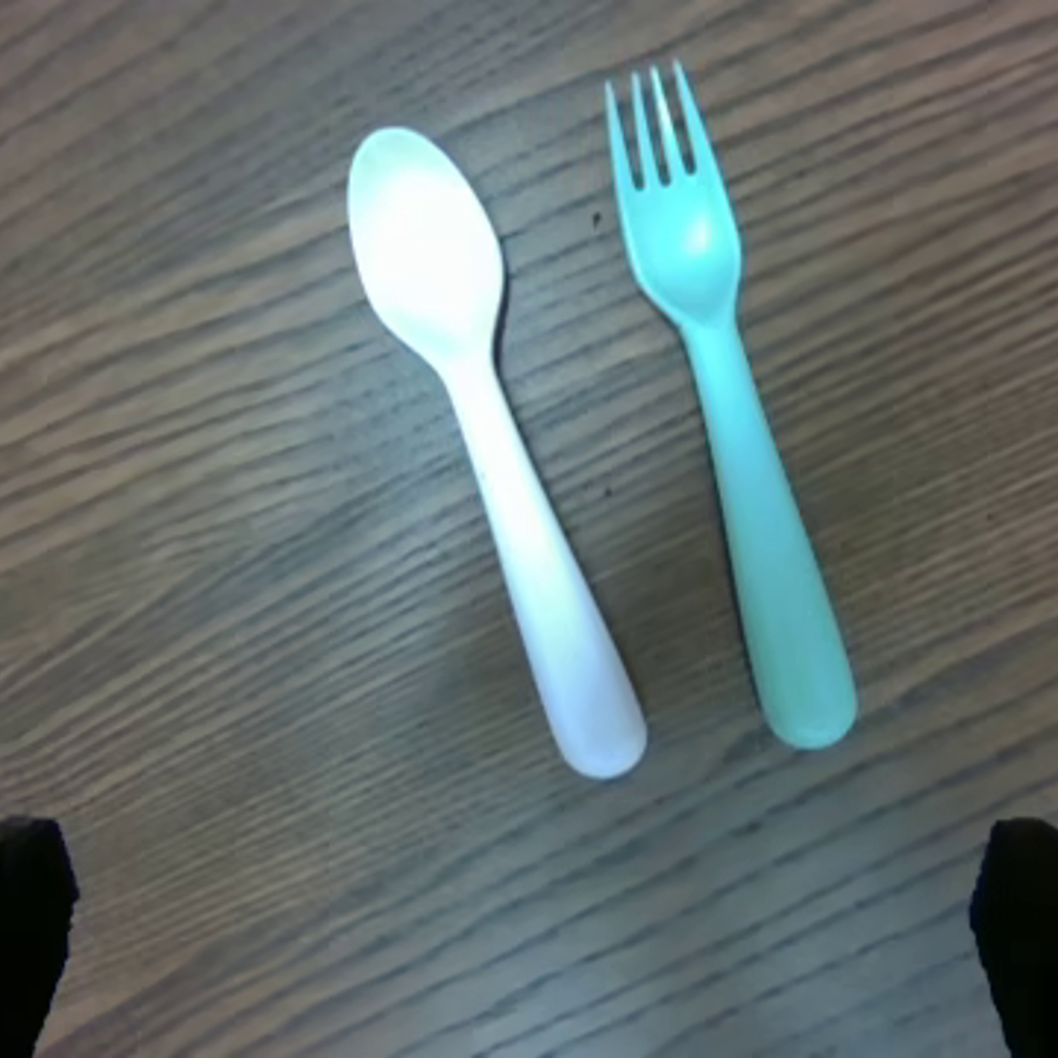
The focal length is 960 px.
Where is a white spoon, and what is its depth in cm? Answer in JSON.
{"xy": [421, 233], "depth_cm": 21.8}
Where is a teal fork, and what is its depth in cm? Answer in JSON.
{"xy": [677, 210], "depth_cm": 21.6}
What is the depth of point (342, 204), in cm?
22.8
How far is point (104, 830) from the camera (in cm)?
24.9
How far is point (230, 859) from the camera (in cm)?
24.7
